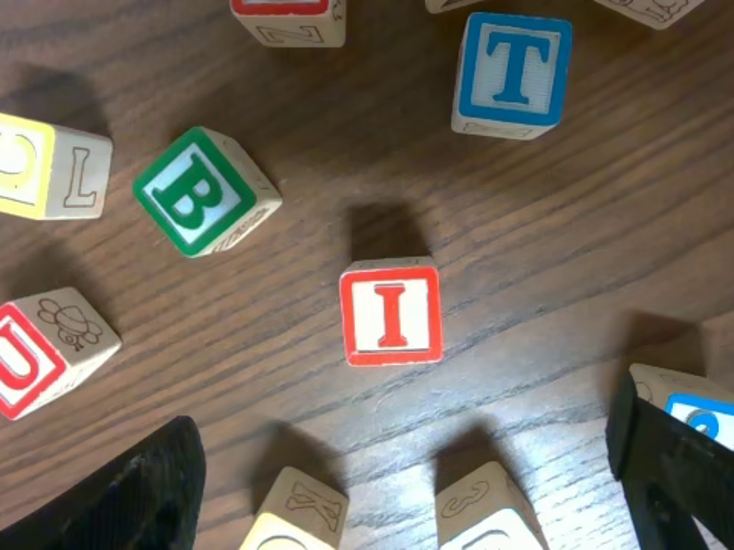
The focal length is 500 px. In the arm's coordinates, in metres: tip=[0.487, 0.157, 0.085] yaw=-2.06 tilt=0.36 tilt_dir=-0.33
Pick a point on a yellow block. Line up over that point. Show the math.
Yellow block: pixel (5, 147)
Where the gripper would land: (407, 369)
Gap right in the picture ≈ -0.123 m
Gap up in the picture ≈ 0.068 m
Picture right, in the arm's axes = (cos(yaw), sin(yaw)) = (cos(-2.06), sin(-2.06)) = (-0.470, -0.883)
Picture up, in the arm's axes = (-sin(yaw), cos(yaw)) = (0.883, -0.470)
Move = gap right × picture right + gap up × picture up = -0.123 × (-0.470, -0.883) + 0.068 × (0.883, -0.470) = (0.118, 0.077) m
Goal = tip + move = (0.487, 0.157) + (0.118, 0.077) = (0.605, 0.234) m
Length of the move = √(0.118² + 0.077²) = 0.141 m
Lined up before the move (within 0.02 m)? 0.141 ≥ 0.02, so no
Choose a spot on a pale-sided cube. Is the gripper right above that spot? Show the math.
Pale-sided cube: pixel (35, 350)
Where the gripper would land: (407, 369)
Gap right in the picture ≈ -0.121 m
Gap up in the picture ≈ 0.005 m
Picture right, in the arm's axes = (cos(yaw), sin(yaw)) = (cos(-2.06), sin(-2.06)) = (-0.470, -0.883)
Picture up, in the arm's axes = (-sin(yaw), cos(yaw)) = (0.883, -0.470)
Move = gap right × picture right + gap up × picture up = -0.121 × (-0.470, -0.883) + 0.005 × (0.883, -0.470) = (0.061, 0.104) m
Goal = tip + move = (0.487, 0.157) + (0.061, 0.104) = (0.548, 0.261) m
Length of the move = √(0.061² + 0.104²) = 0.121 m
Lined up (within 0.02 m)? 0.121 ≥ 0.02, so no
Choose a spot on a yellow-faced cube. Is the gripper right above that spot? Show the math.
Yellow-faced cube: pixel (31, 165)
Where the gripper would land: (407, 369)
Gap right in the picture ≈ -0.115 m
Gap up in the picture ≈ 0.063 m
Picture right, in the arm's axes = (cos(yaw), sin(yaw)) = (cos(-2.06), sin(-2.06)) = (-0.470, -0.883)
Picture up, in the arm's axes = (-sin(yaw), cos(yaw)) = (0.883, -0.470)
Move = gap right × picture right + gap up × picture up = -0.115 × (-0.470, -0.883) + 0.063 × (0.883, -0.470) = (0.110, 0.072) m
Goal = tip + move = (0.487, 0.157) + (0.110, 0.072) = (0.597, 0.229) m
Length of the move = √(0.110² + 0.072²) = 0.131 m
Lined up (within 0.02 m)? 0.131 ≥ 0.02, so no
